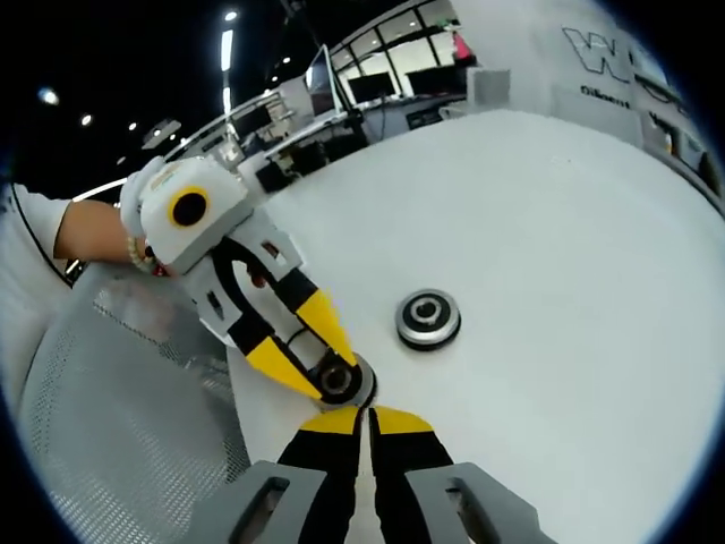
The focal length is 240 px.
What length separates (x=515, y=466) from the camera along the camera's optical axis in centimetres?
8.2

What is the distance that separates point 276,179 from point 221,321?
12.707ft

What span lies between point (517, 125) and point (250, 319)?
80.4cm

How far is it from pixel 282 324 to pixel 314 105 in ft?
2.914

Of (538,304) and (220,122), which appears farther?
(220,122)

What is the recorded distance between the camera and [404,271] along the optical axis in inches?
8.11

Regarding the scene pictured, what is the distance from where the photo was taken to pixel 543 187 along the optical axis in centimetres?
23.4

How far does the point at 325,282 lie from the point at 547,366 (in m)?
0.199

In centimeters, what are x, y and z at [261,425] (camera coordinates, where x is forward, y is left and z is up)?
(14.3, 7.6, -9.9)

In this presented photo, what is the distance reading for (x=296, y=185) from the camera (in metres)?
0.520

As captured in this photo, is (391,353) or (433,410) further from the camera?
(391,353)

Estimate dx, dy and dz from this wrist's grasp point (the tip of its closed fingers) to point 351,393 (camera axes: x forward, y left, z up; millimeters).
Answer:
(0, 12, 4)

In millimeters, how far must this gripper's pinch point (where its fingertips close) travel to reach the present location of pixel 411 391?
26

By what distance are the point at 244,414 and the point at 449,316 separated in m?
0.168

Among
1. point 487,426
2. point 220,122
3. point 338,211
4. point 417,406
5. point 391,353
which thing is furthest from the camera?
point 220,122

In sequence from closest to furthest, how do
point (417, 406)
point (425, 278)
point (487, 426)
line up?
point (487, 426), point (417, 406), point (425, 278)

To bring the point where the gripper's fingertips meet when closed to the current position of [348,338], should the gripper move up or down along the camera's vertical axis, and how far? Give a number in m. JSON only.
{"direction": "up", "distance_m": 0.026}

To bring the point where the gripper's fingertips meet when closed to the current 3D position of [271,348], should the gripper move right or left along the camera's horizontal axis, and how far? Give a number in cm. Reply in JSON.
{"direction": "left", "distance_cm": 5.7}

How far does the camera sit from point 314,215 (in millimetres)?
349

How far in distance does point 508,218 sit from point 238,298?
0.258 m

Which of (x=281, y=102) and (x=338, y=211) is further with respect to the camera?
(x=281, y=102)

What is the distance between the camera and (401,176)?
0.360 m

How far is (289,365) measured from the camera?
12.3cm

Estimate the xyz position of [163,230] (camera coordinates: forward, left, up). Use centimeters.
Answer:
(9.7, 11.4, 3.4)

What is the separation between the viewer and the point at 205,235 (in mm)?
120

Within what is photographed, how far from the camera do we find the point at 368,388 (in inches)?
5.03

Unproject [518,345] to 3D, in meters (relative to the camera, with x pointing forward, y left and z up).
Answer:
(0.129, -0.098, -0.035)
